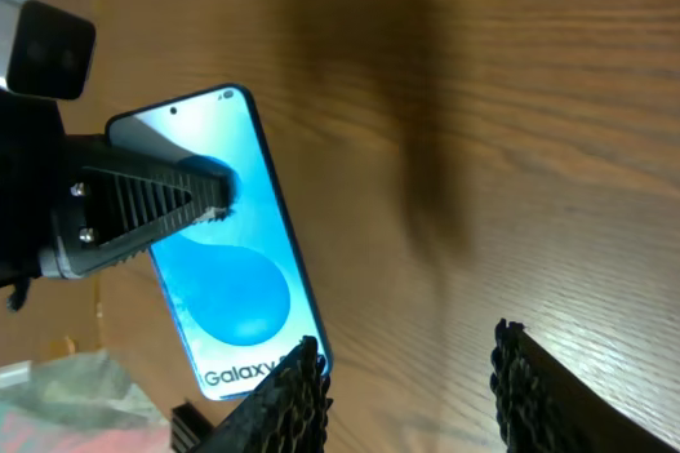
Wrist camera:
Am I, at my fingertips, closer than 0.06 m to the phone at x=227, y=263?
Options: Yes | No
No
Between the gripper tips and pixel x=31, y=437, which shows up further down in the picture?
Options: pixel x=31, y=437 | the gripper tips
pixel x=31, y=437
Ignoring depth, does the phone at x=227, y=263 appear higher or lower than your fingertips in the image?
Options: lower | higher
higher
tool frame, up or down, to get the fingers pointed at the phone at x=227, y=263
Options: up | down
down
